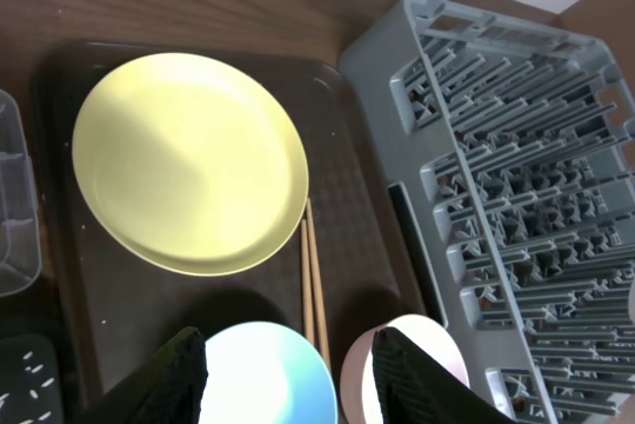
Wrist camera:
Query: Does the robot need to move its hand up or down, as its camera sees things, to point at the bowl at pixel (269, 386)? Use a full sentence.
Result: For pointing at the bowl at pixel (269, 386), the required shift in the wrist image is down.
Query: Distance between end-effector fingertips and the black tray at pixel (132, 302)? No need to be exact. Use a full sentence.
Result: From the end effector fingertips to the black tray at pixel (132, 302) it is 8 in.
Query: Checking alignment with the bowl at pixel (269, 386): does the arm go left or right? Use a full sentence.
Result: Measured against the claw, the bowl at pixel (269, 386) lies left.
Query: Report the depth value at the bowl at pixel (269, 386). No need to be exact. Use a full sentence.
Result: The bowl at pixel (269, 386) appears at a camera distance of 11 in.
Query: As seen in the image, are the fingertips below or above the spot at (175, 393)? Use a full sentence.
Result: In the image, the fingertips are above the spot at (175, 393).
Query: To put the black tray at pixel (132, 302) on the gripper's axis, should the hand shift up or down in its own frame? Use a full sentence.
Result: To aim directly at the black tray at pixel (132, 302), the end effector must shift, in its own frame, down.
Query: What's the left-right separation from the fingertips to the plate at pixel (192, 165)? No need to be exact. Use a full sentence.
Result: To be in line with the plate at pixel (192, 165), the fingertips should slide 3 in to the left.
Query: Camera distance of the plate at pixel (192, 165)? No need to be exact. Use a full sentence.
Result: In this image, the depth of the plate at pixel (192, 165) is roughly 12 in.
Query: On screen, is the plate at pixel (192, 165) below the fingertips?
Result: No.
